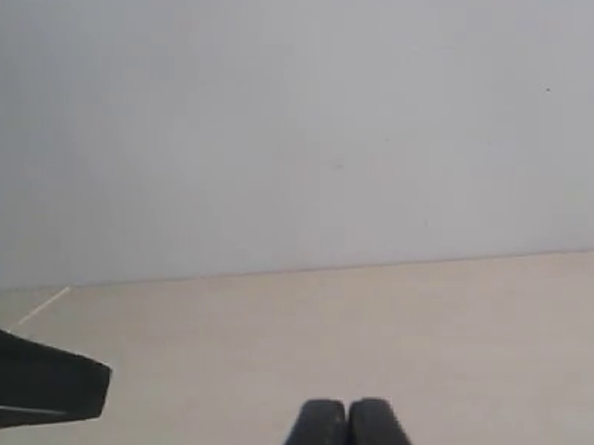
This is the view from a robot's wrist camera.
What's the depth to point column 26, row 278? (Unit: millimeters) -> 1122
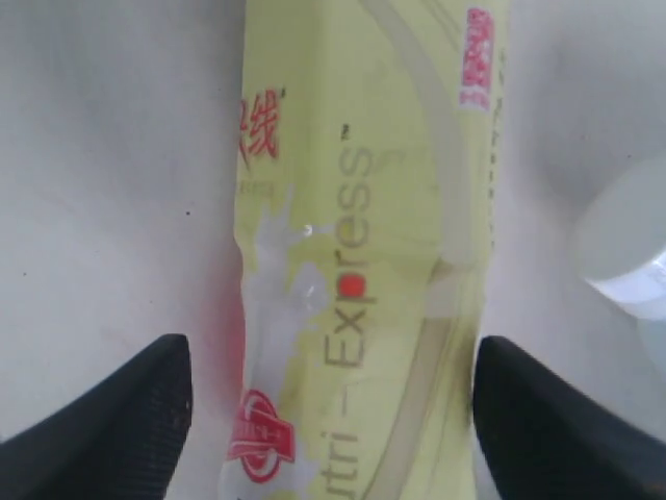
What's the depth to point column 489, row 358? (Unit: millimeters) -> 109
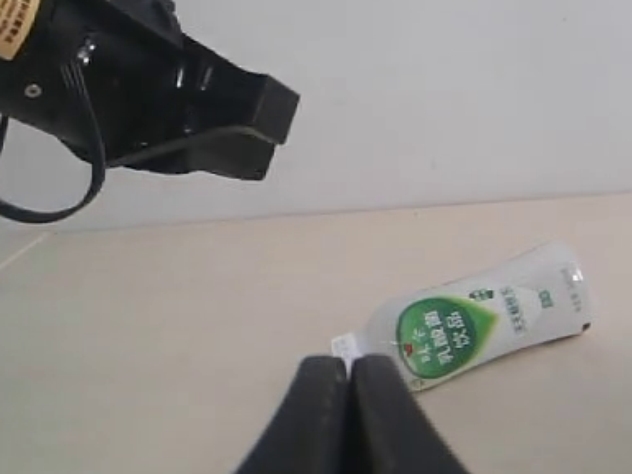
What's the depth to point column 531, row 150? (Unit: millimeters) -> 732
